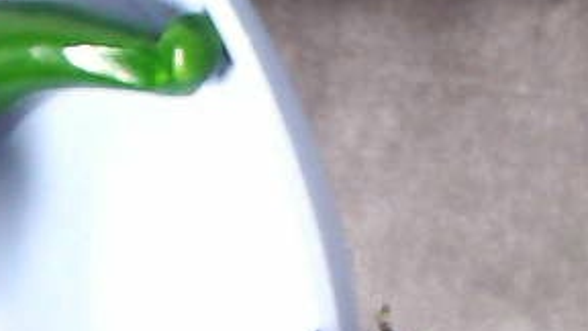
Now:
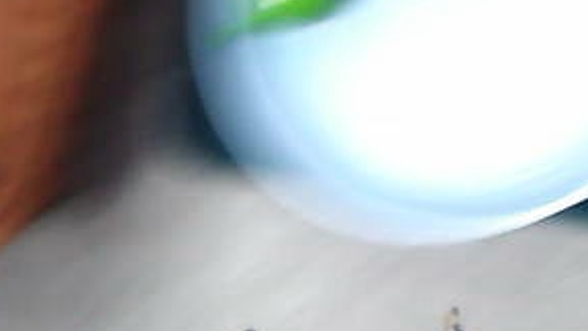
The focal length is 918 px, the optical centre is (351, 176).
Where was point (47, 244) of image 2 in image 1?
hidden
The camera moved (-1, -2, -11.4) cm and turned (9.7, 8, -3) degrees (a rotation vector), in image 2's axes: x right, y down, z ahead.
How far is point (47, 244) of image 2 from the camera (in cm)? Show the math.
In image 1: hidden, so can't triangulate
Estimated depth: about 42.6 cm
